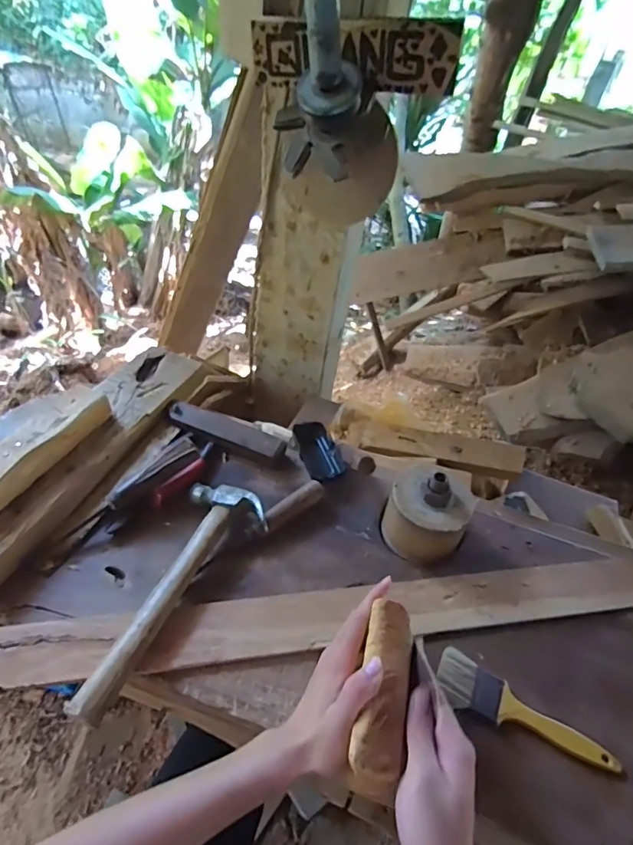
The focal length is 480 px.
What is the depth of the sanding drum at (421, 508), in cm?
59.2
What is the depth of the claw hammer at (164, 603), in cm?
51.5
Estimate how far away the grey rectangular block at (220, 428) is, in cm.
70.0
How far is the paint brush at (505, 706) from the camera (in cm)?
47.4
